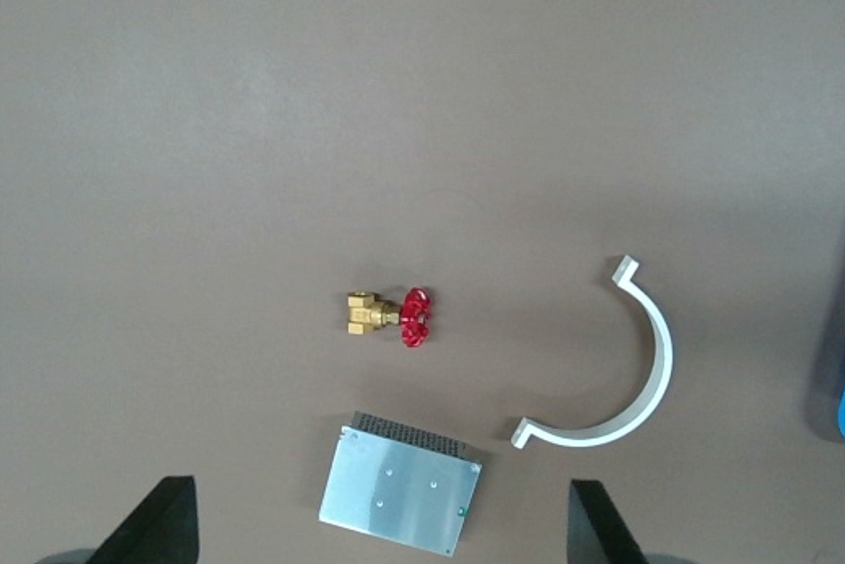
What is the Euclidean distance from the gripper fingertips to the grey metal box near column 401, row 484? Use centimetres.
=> 42.5
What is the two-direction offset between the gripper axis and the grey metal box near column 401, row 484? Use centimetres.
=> 0.9 to the left, 16.2 down
